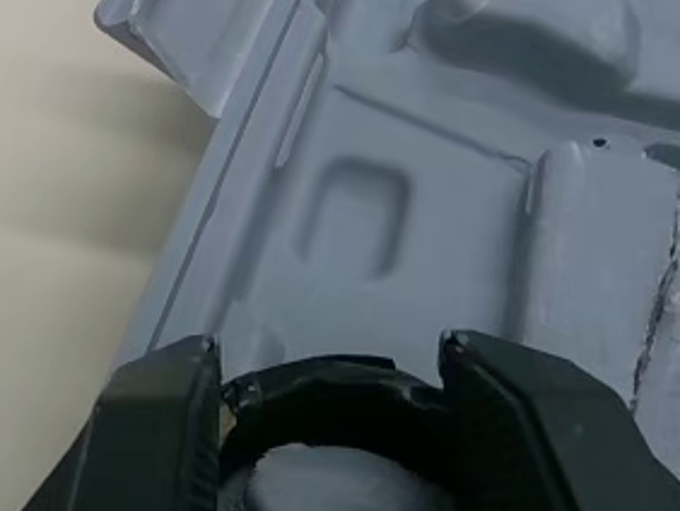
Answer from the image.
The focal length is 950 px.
From the viewpoint of this photo, the spot at pixel (276, 220) is 131mm away.
The distance of the spot at pixel (264, 280) from the spot at pixel (276, 220) is about 11mm.
The depth of the spot at pixel (292, 471) is 105mm.
Of the pair the spot at pixel (604, 56) and the spot at pixel (196, 319), the one farther out is the spot at pixel (604, 56).
The range from the camera to the spot at pixel (264, 280) is 124mm.
